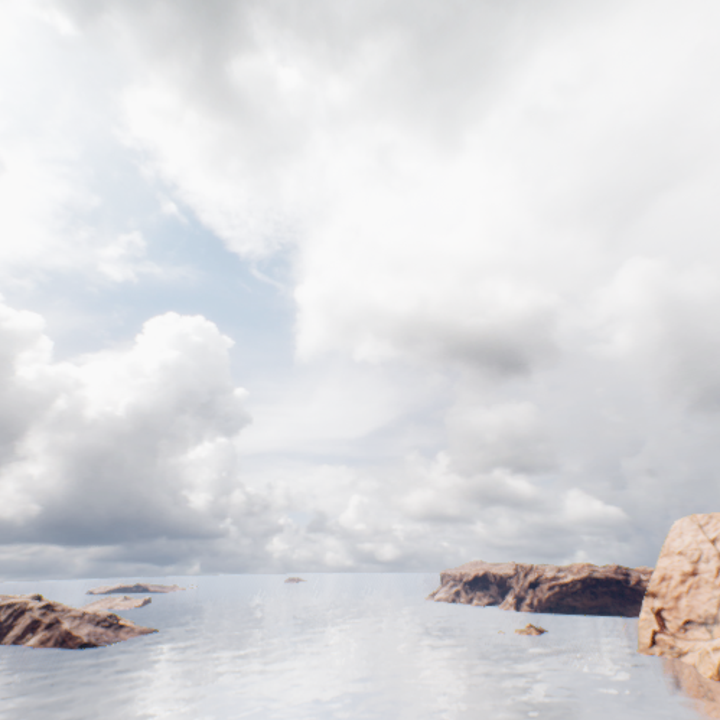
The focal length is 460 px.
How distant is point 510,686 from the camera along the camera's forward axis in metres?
75.0

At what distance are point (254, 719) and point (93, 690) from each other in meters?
33.1

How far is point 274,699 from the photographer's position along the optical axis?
68644 mm

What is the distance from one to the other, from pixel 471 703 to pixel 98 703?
181ft

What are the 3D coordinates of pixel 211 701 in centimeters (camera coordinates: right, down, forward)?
(-2260, 5177, 6739)

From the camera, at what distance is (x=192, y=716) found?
201 feet

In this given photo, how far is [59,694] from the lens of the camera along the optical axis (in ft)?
232

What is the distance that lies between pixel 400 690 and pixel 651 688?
39053 millimetres

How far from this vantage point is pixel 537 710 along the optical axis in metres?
63.8

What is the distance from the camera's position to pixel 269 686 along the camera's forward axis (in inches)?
2967

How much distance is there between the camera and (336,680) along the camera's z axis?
78703 mm

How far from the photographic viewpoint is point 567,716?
2425 inches

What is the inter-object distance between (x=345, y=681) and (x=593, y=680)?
41522mm

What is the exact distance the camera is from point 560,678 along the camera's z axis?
79213mm

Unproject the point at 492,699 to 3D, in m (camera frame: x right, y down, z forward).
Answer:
(19.31, 50.80, 68.65)

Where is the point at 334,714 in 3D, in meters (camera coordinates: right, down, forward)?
(-3.85, 48.82, 62.01)
